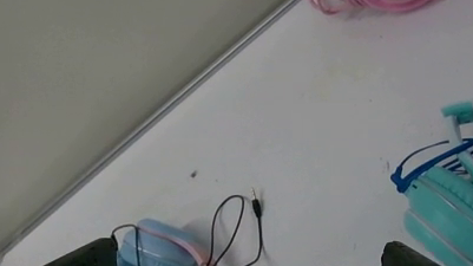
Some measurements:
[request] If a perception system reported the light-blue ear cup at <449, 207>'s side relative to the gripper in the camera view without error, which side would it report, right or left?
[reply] right
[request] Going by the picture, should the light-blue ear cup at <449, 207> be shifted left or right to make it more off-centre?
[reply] right
